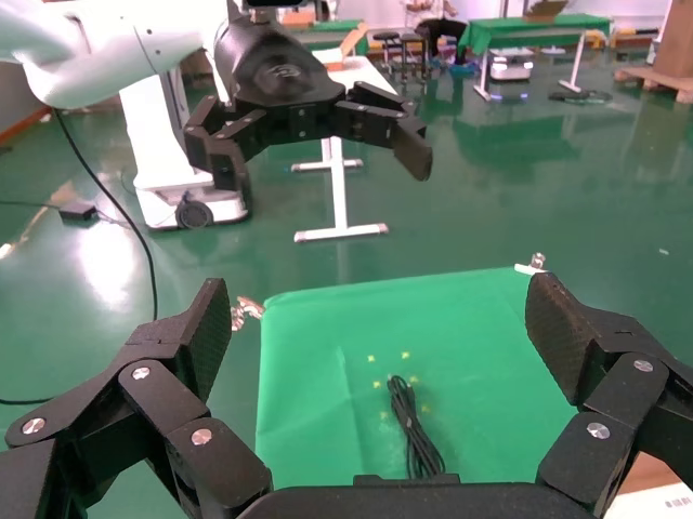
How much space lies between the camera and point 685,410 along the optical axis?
0.308 ft

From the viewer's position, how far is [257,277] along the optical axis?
1.665m

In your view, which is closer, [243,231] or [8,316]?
[8,316]

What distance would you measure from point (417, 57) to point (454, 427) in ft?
12.578

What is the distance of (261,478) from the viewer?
0.073 metres

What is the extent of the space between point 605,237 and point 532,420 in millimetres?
1334

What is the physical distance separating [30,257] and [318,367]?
157.1 cm

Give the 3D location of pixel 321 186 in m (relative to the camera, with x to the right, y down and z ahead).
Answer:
(-0.124, -0.355, 2.307)

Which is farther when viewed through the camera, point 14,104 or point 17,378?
point 14,104

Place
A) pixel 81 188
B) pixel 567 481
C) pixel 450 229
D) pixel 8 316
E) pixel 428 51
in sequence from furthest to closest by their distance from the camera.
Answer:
pixel 428 51
pixel 81 188
pixel 450 229
pixel 8 316
pixel 567 481

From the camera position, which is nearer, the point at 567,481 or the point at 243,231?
the point at 567,481

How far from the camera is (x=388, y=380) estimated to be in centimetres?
76.0

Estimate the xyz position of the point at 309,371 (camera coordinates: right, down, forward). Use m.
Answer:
(-0.062, 0.186, 0.782)

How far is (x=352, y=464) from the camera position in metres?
0.637

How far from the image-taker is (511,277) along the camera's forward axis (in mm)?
993

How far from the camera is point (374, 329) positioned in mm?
868

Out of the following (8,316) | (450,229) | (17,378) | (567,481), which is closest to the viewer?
(567,481)

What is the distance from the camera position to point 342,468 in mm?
631

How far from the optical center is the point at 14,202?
2.248 meters

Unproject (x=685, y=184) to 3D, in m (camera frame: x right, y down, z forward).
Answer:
(1.555, -0.344, 2.144)

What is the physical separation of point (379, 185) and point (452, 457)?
5.713ft

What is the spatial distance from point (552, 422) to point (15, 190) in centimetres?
265.3

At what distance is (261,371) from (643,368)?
0.734 meters
